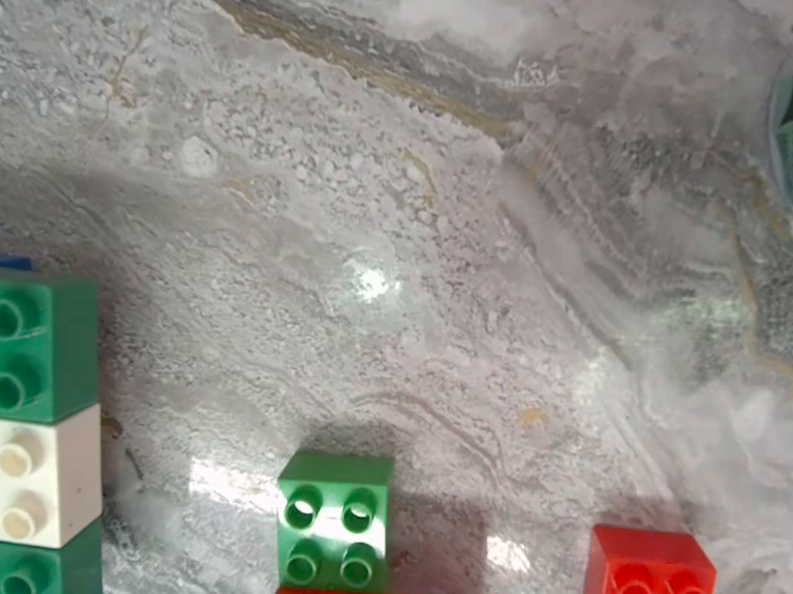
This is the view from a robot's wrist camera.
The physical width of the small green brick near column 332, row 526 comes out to 1.2 inches.
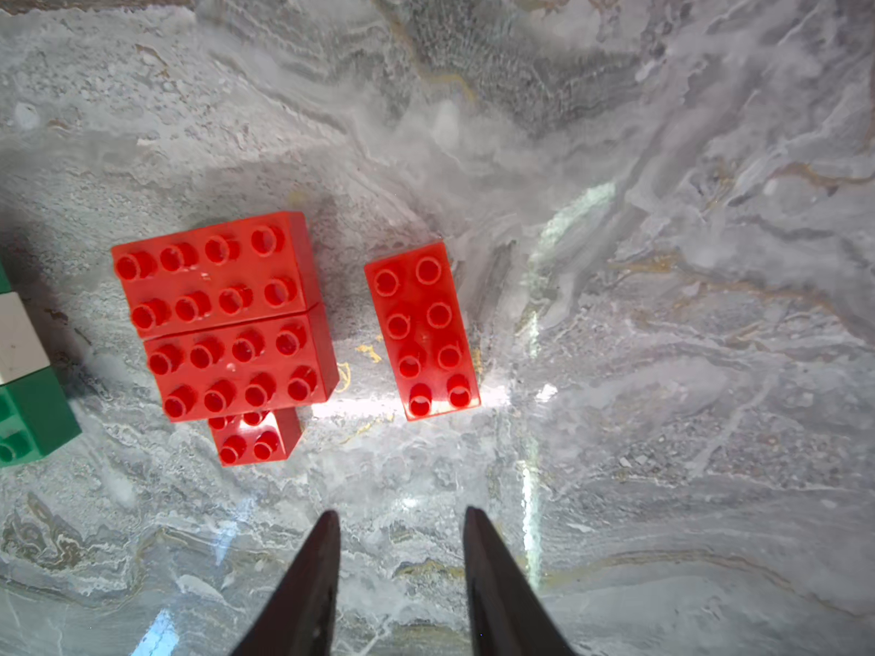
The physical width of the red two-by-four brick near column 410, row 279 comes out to 1.2 inches.
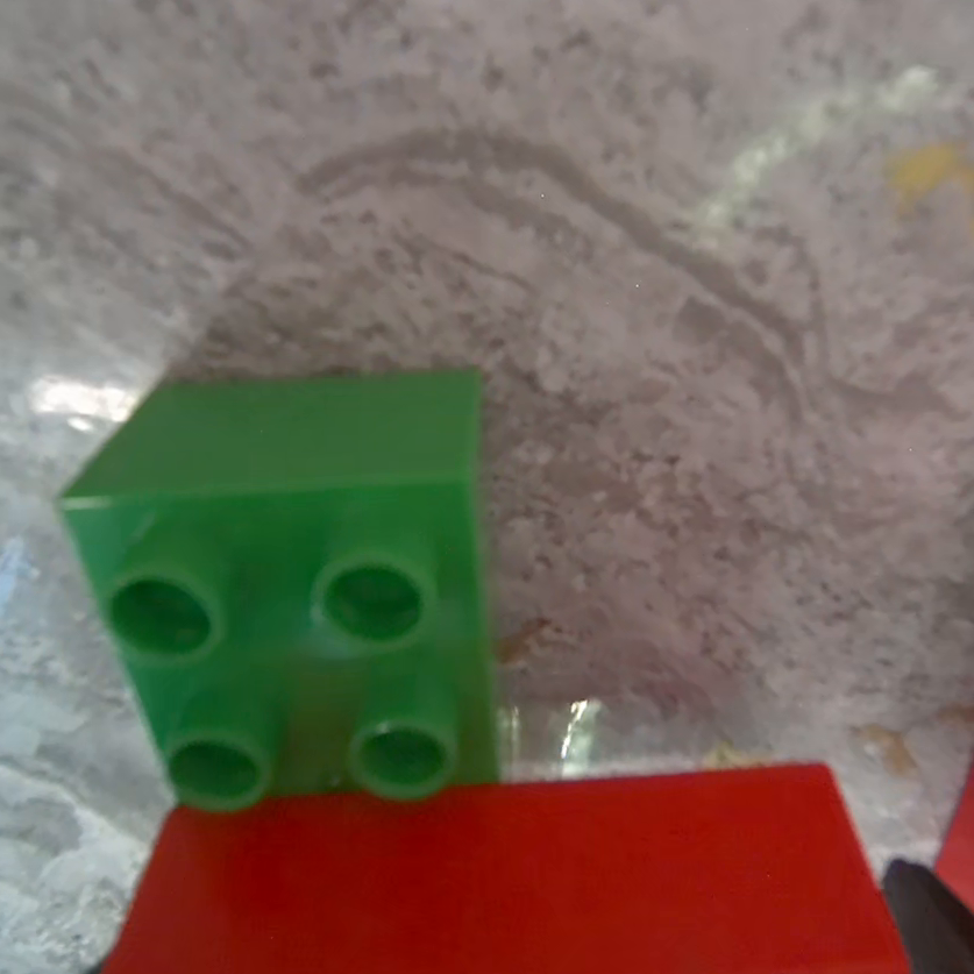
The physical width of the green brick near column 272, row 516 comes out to 1.2 inches.
